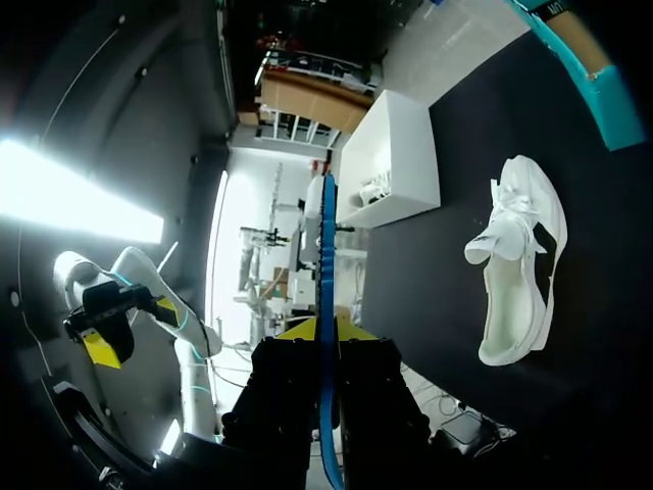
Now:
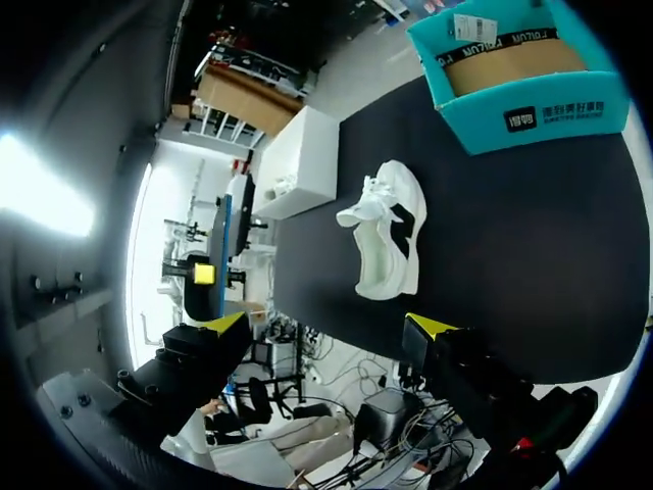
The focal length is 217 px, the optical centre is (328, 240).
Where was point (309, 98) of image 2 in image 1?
[379, 91]
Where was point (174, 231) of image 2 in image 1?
[253, 238]
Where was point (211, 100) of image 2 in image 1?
[278, 104]
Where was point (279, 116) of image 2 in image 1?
[352, 113]
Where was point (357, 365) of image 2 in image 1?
hidden
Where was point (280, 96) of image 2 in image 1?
[348, 92]
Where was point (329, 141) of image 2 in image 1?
[421, 131]
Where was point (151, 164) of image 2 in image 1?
[227, 172]
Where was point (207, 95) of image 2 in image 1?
[272, 100]
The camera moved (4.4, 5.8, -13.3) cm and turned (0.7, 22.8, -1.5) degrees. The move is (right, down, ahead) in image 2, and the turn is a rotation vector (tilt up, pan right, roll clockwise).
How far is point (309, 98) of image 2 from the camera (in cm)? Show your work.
Match in image 1: (379, 91)
Lens distortion: too large to triangulate
Estimated depth ≈ 301.5 cm
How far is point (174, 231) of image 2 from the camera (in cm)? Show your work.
Match in image 1: (253, 238)
Lens distortion: too large to triangulate
Estimated depth ≈ 141.5 cm
